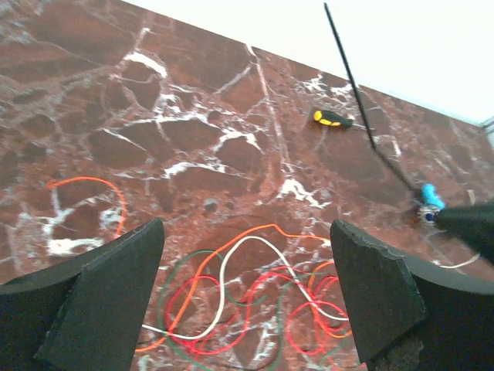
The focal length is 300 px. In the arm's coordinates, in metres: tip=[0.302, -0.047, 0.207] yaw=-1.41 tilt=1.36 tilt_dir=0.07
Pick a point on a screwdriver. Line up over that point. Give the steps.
Screwdriver: pixel (326, 117)
Going straight down, the gripper lands at: (160, 284)
Gap right in the picture ≈ 0.243 m
Gap up in the picture ≈ 0.291 m
Picture right, in the arm's axes = (cos(yaw), sin(yaw)) = (cos(-1.41), sin(-1.41)) = (0.160, -0.987)
Picture up, in the arm's axes = (-sin(yaw), cos(yaw)) = (0.987, 0.160)
Move = gap right × picture right + gap up × picture up = 0.243 × (0.160, -0.987) + 0.291 × (0.987, 0.160) = (0.326, -0.193) m
Goal = tip + move = (0.302, -0.047) + (0.326, -0.193) = (0.628, -0.240) m
Length of the move = √(0.326² + (-0.193)²) = 0.379 m
Lined up before the move (within 0.02 m)? 0.379 ≥ 0.02, so no
